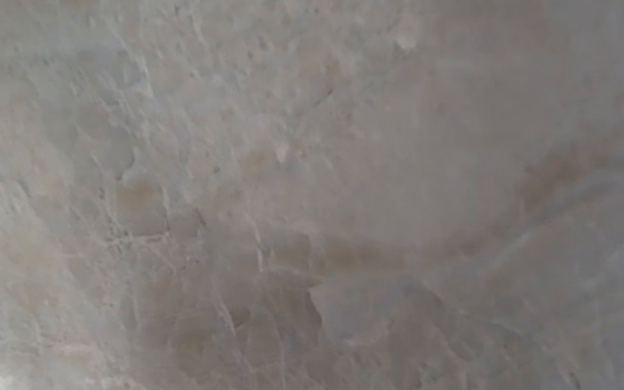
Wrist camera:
### Along the viewing direction, how far away is the spot at column 515, row 149? In centimetres, please.
10.6 centimetres

### Estimate the distance that separates the spot at column 577, row 238 and the spot at column 217, row 265. In centimetres, please.
6.9 centimetres

### For this image, determine the depth of the spot at column 577, row 238. In centimetres, please.
10.8 centimetres

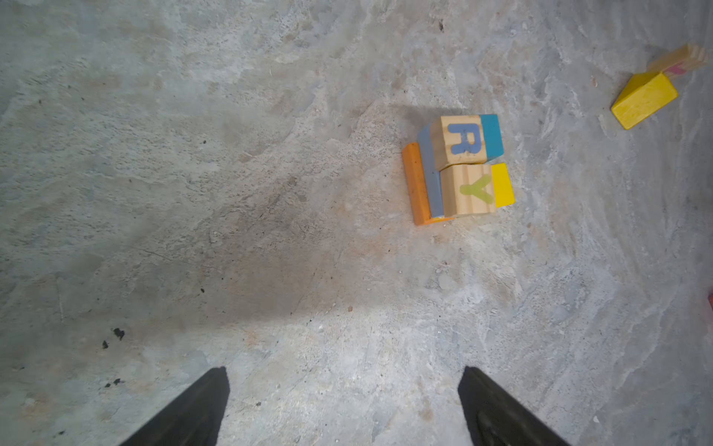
### Along the viewing direction, how far away is the spot at column 405, row 137? In centimetres, please.
20.2 centimetres

### Estimate the distance that separates the spot at column 518, row 392 and the spot at column 277, row 350. In centimetres, please.
20.1 centimetres

### For this image, determine the depth of the spot at column 518, row 392. In centimetres, please.
20.8 centimetres

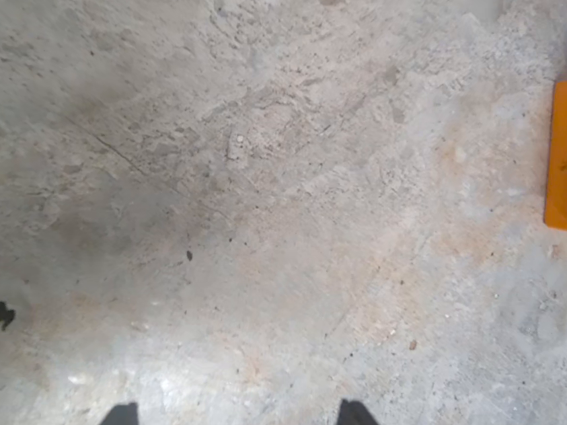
### Along the viewing direction, how far away is the spot at column 165, row 224? In centimetres, please.
12.6 centimetres

### Estimate the distance that separates the spot at column 526, row 46 and the spot at column 165, row 224. In centimetres, please.
16.1 centimetres

### For this image, determine the depth of the spot at column 190, row 216. In centimetres, please.
13.0 centimetres

